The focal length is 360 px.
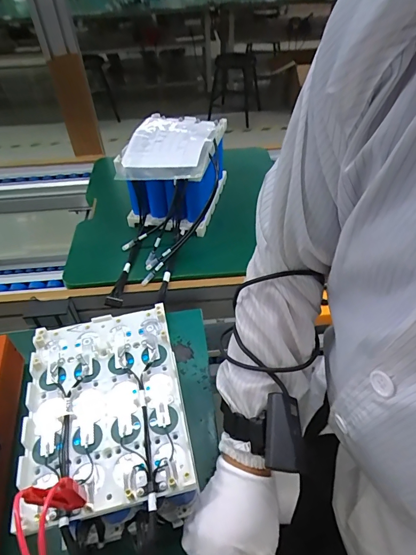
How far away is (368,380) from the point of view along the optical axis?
0.933 ft

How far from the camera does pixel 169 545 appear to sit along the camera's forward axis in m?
0.423

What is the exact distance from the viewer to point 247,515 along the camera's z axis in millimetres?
340

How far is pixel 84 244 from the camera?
0.791m

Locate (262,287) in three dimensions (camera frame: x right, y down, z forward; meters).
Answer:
(0.058, 0.011, 0.385)

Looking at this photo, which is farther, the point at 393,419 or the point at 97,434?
the point at 97,434

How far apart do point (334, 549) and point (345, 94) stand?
0.825m

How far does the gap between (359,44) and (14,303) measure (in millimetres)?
701

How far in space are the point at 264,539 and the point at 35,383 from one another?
30.8cm

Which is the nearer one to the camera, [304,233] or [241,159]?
[304,233]

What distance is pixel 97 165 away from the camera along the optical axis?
1047 mm

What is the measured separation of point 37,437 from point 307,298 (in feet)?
1.103

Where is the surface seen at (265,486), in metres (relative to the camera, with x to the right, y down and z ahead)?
(0.057, 0.207, 0.359)

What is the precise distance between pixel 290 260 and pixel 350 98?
0.176 m

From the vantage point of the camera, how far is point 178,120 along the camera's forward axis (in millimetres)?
833

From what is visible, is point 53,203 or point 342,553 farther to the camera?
point 53,203

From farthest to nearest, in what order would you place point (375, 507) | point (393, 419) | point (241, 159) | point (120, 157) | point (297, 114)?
point (241, 159)
point (120, 157)
point (375, 507)
point (297, 114)
point (393, 419)

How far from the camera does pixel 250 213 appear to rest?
3.302 ft

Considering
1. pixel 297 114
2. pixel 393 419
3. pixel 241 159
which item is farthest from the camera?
pixel 241 159

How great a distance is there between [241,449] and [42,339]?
0.294 meters

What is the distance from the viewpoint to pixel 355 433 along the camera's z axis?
0.335 metres

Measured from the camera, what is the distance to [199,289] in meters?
0.711

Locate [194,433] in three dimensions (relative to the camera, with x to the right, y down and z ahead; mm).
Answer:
(-20, 234, 545)
